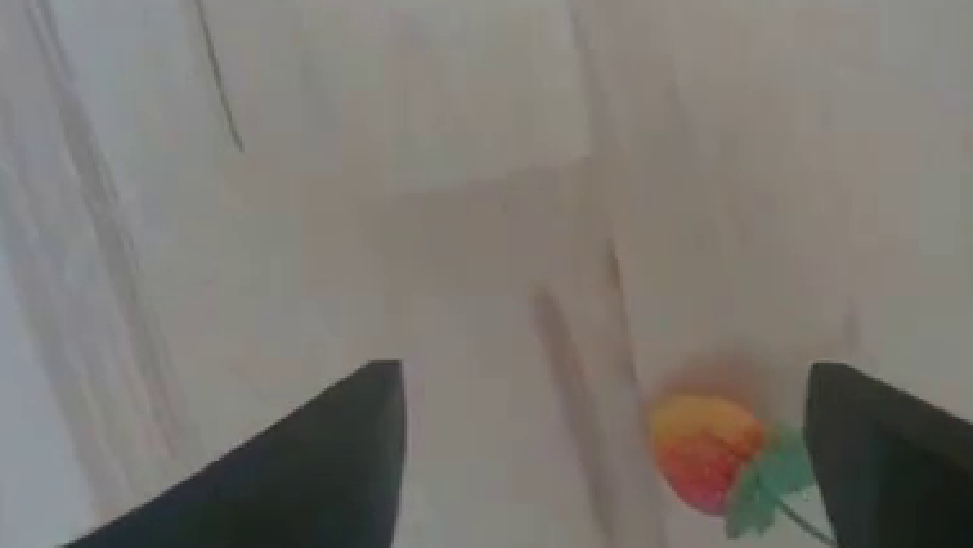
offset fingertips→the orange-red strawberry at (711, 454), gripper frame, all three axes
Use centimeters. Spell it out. Right by two centimetres, down by four centimetres, forward by four centimetres.
